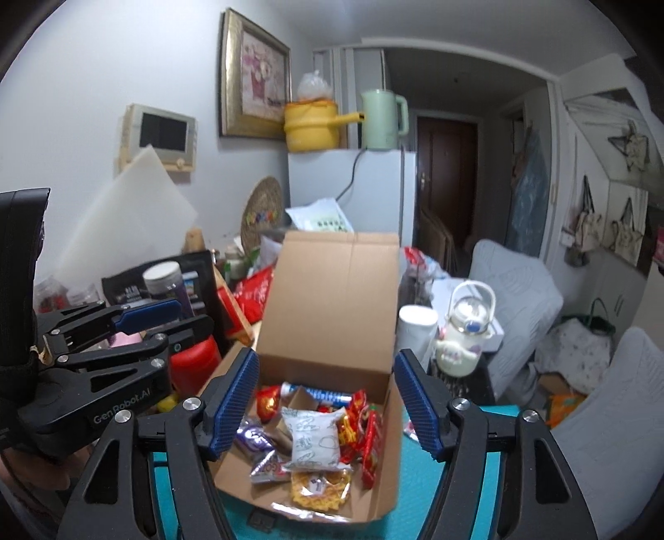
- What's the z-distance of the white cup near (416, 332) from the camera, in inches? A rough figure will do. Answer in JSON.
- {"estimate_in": 18}
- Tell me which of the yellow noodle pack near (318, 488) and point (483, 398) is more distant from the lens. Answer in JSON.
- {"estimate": "point (483, 398)"}
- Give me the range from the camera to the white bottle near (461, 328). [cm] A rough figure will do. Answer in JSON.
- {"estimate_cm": 42}
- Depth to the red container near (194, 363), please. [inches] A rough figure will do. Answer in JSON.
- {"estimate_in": 13}
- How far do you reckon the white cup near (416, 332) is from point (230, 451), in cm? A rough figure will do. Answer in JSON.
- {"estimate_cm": 39}
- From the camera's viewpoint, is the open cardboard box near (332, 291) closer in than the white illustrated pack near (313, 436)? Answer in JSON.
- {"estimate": false}
